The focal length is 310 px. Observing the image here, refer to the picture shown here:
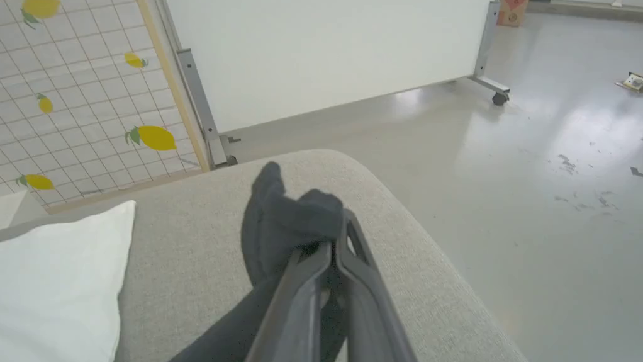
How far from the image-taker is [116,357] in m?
0.255

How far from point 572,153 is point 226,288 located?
1.162 meters

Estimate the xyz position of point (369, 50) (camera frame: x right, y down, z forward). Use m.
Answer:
(0.174, -0.469, 1.128)

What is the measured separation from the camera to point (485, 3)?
1.178m

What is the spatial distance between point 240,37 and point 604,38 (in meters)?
2.148

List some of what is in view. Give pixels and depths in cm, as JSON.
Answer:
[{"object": "white wheeled panel", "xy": [328, 32], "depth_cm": 103.8}]

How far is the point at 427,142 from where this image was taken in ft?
3.680

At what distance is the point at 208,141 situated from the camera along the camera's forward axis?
1066 mm

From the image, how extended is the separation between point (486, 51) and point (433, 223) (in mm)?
905

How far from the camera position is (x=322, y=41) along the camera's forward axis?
104.7cm

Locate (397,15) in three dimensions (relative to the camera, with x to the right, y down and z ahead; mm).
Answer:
(265, -576, 1087)

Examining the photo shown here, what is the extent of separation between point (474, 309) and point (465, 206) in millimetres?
622

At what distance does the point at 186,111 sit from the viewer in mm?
862

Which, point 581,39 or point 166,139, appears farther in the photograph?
point 581,39

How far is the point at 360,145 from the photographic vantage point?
3.769ft

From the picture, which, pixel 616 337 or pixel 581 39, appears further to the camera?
pixel 581 39

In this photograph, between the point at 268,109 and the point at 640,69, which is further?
the point at 640,69

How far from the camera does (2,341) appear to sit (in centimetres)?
26.7
